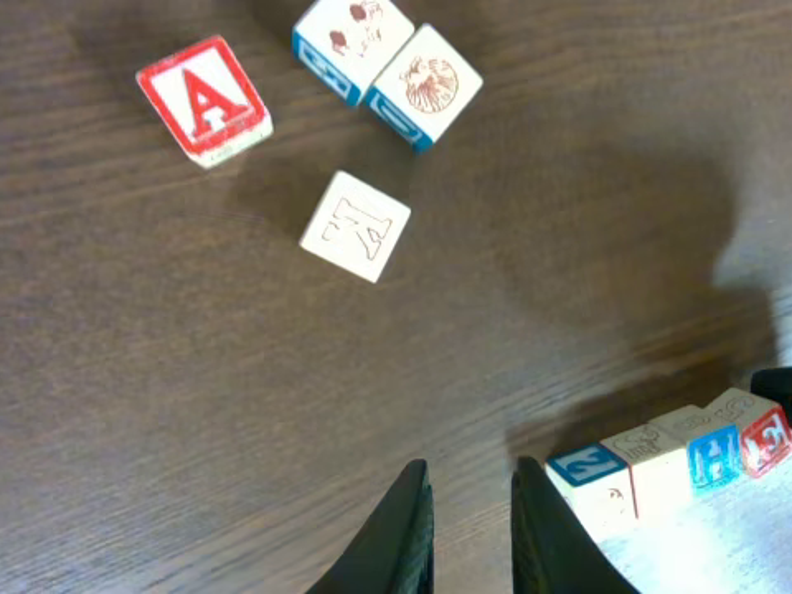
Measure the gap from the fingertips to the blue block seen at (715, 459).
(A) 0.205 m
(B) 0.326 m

A

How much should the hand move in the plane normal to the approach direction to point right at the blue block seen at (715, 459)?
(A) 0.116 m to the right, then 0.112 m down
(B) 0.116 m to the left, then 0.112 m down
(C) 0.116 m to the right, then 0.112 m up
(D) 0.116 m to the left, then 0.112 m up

A

